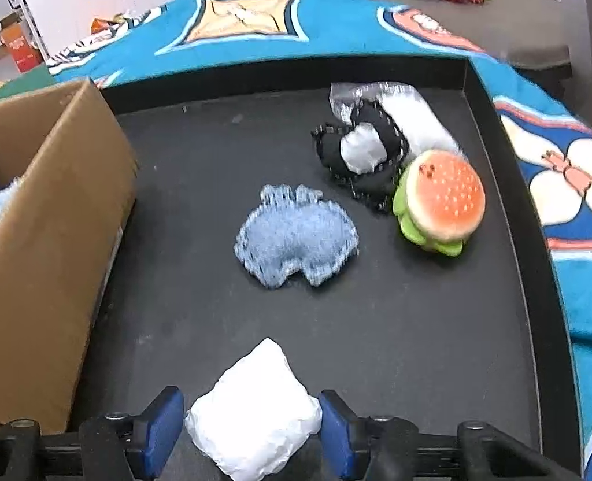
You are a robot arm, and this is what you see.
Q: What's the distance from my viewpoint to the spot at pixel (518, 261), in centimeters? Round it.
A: It's 22 cm away.
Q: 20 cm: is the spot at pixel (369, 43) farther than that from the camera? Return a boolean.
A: True
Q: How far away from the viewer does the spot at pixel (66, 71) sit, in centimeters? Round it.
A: About 47 cm.
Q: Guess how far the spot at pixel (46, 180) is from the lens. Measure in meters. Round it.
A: The spot at pixel (46, 180) sits about 0.17 m away.
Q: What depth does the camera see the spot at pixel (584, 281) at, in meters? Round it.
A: 0.21 m.
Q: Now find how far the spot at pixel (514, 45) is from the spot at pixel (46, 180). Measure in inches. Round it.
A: About 20 in.
